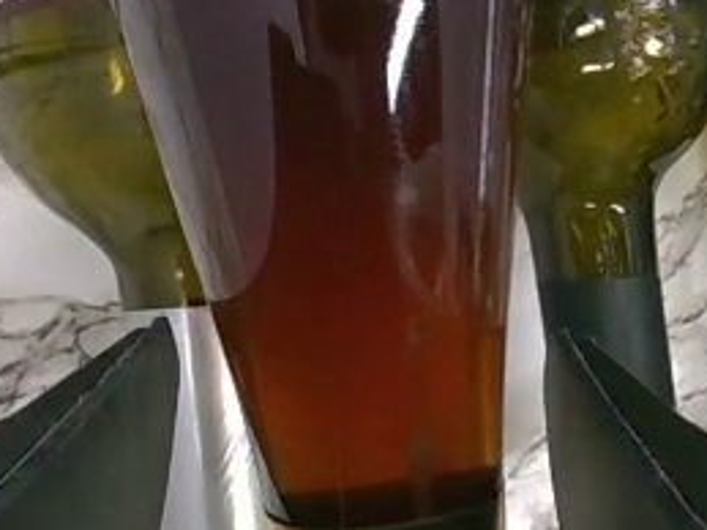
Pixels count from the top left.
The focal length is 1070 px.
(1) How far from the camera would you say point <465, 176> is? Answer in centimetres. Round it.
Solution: Maybe 12cm.
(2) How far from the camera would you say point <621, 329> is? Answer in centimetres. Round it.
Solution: Maybe 23cm.
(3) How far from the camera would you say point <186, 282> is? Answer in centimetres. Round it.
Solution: Maybe 20cm.
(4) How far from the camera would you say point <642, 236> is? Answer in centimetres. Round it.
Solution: Maybe 24cm.
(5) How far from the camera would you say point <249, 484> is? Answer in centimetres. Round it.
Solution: Maybe 21cm.
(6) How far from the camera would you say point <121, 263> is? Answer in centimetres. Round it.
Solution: Maybe 21cm.
